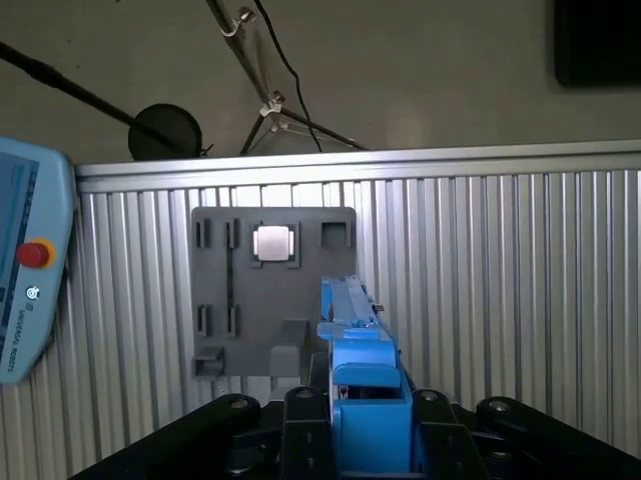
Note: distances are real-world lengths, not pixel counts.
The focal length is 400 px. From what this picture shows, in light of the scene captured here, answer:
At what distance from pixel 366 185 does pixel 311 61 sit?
3.218 ft

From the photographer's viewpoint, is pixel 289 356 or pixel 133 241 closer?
pixel 289 356

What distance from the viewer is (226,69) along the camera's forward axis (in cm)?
131.6

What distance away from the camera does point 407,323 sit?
1.670 feet

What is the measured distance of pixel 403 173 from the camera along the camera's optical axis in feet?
1.667

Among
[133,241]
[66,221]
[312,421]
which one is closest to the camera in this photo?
[312,421]

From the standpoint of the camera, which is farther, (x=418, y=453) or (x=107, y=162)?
(x=107, y=162)

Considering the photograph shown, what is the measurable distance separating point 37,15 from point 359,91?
1106 millimetres

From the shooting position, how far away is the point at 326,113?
1.319m

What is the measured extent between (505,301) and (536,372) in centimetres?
10.2

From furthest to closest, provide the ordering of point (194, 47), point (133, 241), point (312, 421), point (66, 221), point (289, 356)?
point (194, 47), point (133, 241), point (66, 221), point (289, 356), point (312, 421)

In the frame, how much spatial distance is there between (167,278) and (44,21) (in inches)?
53.10

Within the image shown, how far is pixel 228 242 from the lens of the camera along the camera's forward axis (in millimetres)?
488

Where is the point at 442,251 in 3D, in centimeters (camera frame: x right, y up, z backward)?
(15.7, -0.8, -51.0)

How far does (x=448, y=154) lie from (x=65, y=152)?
1.328 m

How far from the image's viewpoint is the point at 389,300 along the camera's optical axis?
509mm

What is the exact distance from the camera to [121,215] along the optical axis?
1.659ft

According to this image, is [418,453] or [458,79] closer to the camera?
[418,453]

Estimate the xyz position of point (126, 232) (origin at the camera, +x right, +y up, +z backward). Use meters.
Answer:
(-0.248, 0.017, -0.506)

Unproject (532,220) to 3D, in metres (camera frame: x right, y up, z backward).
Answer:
(0.274, 0.032, -0.509)

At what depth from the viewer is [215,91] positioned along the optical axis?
1.314 m

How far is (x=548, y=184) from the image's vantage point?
1.661ft

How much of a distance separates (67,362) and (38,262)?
13.8cm
